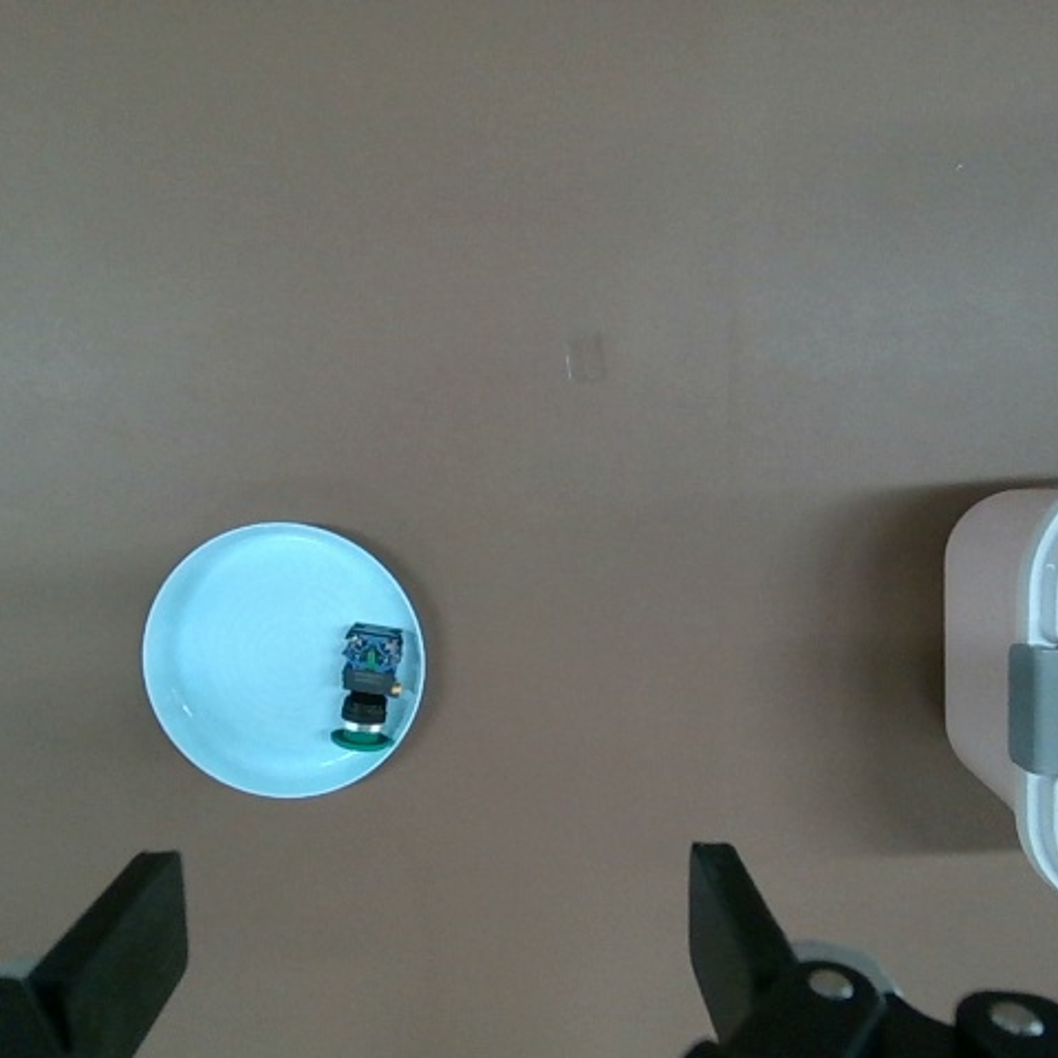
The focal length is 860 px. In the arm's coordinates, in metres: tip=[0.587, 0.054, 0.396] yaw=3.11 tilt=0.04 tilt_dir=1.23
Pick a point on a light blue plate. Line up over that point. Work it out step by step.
Light blue plate: pixel (252, 618)
Spot straight below the gripper: (489, 553)
Gap right in the picture ≈ -0.159 m
Gap up in the picture ≈ -0.040 m
Picture right, in the arm's axes = (cos(yaw), sin(yaw)) = (cos(3.11), sin(3.11)) = (-1.000, 0.032)
Picture up, in the arm's axes = (-sin(yaw), cos(yaw)) = (-0.032, -1.000)
Move = gap right · picture right + gap up · picture up = -0.159 · (-1.000, 0.032) + (-0.040) · (-0.032, -1.000) = (0.160, 0.035) m
New position = tip + move = (0.587, 0.054) + (0.160, 0.035) = (0.747, 0.089) m
Length of the move = √(0.160² + 0.035²) = 0.164 m
Lined up already (within 0.02 m)? 0.164 ≥ 0.02, so no
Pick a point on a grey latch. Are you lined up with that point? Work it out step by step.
Grey latch: pixel (1050, 677)
Spot straight below the gripper: (489, 553)
Gap right in the picture ≈ 0.276 m
Gap up in the picture ≈ -0.042 m
Picture right, in the arm's axes = (cos(yaw), sin(yaw)) = (cos(3.11), sin(3.11)) = (-1.000, 0.032)
Picture up, in the arm's axes = (-sin(yaw), cos(yaw)) = (-0.032, -1.000)
Move = gap right · picture right + gap up · picture up = 0.276 · (-1.000, 0.032) + (-0.042) · (-0.032, -1.000) = (-0.275, 0.051) m
New position = tip + move = (0.587, 0.054) + (-0.275, 0.051) = (0.312, 0.105) m
Length of the move = √((-0.275)² + 0.051²) = 0.280 m
Lined up (within 0.02 m)? 0.280 ≥ 0.02, so no
